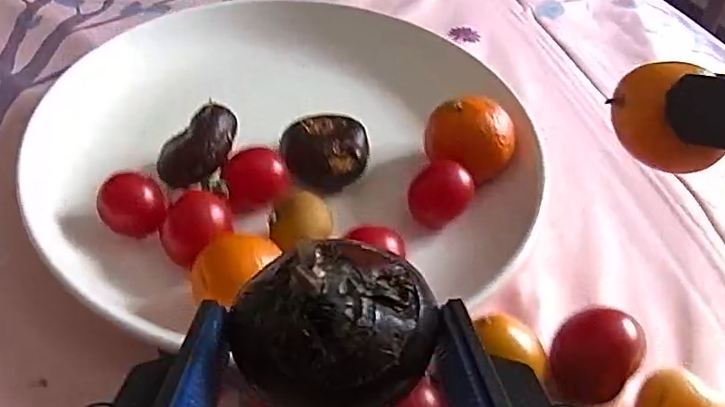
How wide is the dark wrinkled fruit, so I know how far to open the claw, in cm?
Approximately 4.2 cm.

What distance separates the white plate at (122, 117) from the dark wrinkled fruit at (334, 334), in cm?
Approximately 23.3 cm.

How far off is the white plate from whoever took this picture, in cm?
Approximately 29.4 cm.

